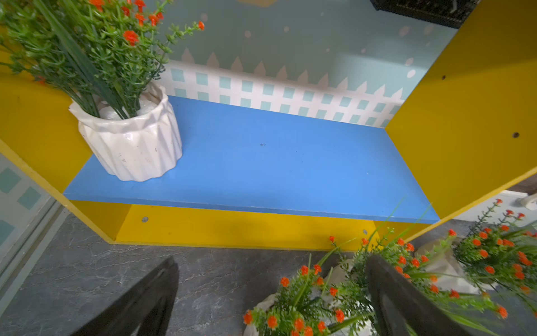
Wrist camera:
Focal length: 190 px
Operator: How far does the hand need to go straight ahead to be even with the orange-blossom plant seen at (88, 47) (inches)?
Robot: 3.9 inches.
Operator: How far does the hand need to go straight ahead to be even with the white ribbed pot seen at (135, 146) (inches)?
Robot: 4.5 inches.
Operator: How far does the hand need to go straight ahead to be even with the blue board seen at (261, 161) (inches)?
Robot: 7.5 inches.
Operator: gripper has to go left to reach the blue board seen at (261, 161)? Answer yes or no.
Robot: Yes.
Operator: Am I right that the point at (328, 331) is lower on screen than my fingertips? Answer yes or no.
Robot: Yes.
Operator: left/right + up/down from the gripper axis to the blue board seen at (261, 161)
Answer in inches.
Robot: Left 0.5 inches, down 1.5 inches.
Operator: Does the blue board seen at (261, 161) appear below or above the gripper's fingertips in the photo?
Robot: Above.
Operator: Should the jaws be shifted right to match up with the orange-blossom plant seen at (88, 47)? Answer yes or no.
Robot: No.
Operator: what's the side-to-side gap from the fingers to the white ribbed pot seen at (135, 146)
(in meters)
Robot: Left 0.138 meters.
